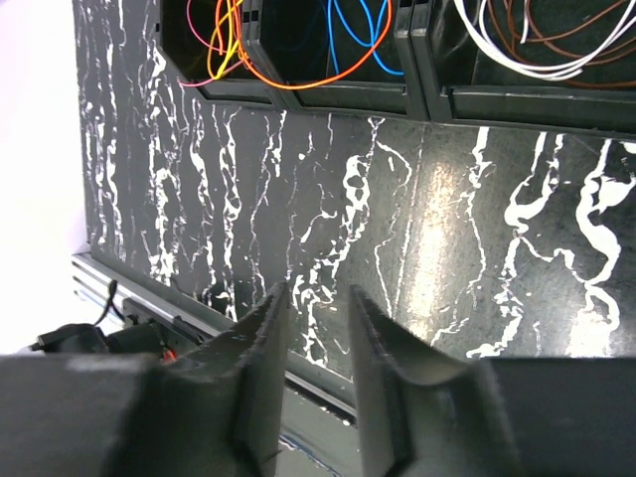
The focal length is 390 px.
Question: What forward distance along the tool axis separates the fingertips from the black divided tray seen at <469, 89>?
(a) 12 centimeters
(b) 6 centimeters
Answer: (a)

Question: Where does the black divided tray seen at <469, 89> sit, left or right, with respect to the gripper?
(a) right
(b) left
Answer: (a)

